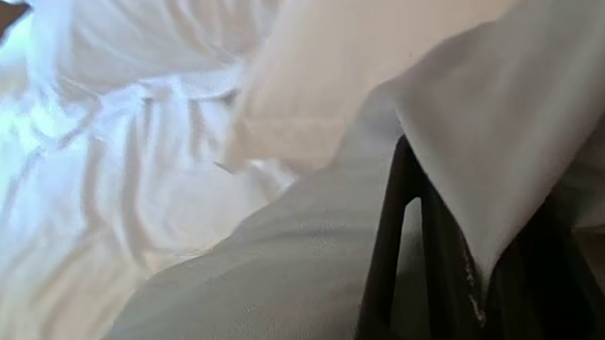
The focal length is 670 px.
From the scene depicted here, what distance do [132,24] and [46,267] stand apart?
36.0 centimetres

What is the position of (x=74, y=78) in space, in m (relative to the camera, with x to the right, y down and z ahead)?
(-0.362, -0.149, 1.157)

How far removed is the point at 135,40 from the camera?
102.7 cm

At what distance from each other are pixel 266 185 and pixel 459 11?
1.064 feet

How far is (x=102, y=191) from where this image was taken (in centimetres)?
102.6

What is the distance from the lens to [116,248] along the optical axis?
0.92 meters

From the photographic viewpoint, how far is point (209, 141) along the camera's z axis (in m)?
0.94

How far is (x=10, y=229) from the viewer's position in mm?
1117

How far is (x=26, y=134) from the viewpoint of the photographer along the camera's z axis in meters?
1.30

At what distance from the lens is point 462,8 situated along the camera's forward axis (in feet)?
1.88

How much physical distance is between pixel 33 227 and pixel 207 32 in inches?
16.08

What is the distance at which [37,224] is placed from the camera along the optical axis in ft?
3.53

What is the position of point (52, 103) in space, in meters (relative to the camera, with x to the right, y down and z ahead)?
(-0.427, -0.117, 1.252)

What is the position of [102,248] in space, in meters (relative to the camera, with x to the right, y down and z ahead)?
(-0.257, 0.103, 0.934)

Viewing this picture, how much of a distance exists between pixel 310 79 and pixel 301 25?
0.06m

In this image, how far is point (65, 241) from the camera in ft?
3.27

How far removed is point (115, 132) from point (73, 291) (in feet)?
0.95
